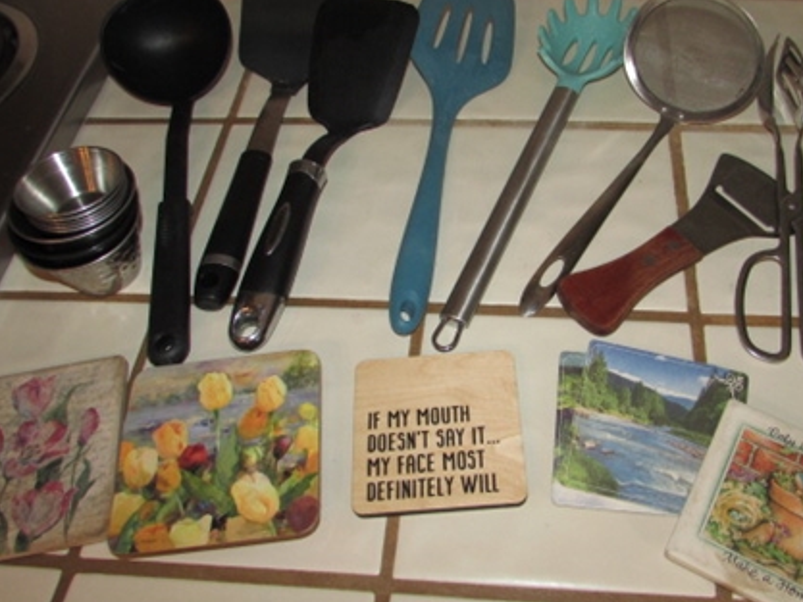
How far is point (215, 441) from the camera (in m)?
0.448
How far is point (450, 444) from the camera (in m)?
0.455
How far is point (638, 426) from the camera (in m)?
0.460
